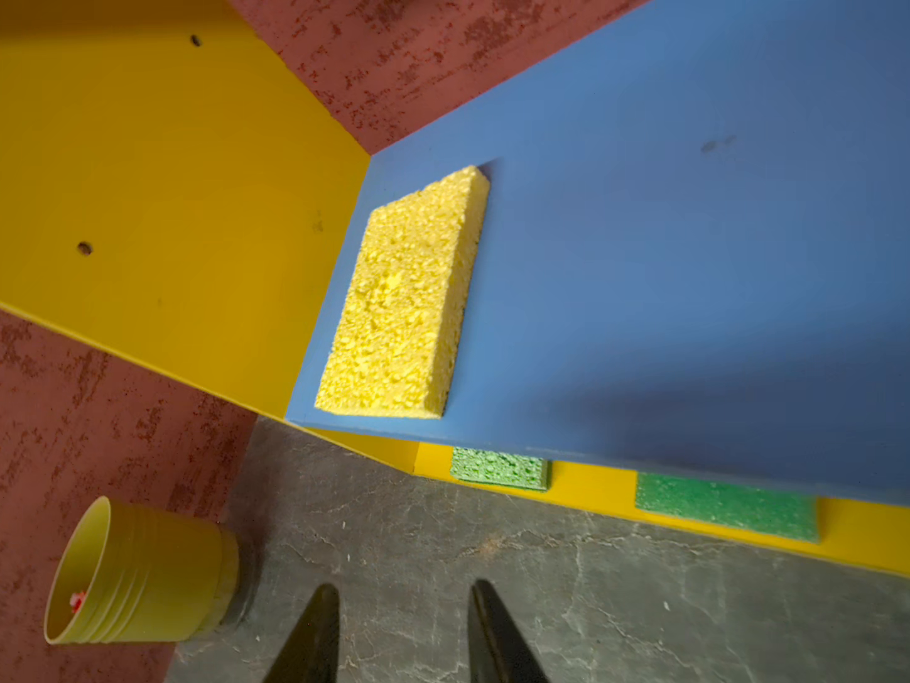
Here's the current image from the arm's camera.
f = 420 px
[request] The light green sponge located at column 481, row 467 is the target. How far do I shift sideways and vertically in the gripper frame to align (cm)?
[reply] 6.1 cm right; 10.2 cm down
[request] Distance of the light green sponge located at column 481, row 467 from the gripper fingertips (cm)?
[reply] 20.7 cm
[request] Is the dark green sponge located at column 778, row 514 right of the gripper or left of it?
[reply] right
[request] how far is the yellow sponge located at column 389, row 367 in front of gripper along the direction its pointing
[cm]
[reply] 11.3 cm
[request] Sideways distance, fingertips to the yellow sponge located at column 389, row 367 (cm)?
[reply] 0.1 cm left
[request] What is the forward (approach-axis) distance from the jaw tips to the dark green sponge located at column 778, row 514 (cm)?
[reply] 7.4 cm
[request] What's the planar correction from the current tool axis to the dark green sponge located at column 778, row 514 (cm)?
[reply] 16.8 cm right; 4.9 cm down
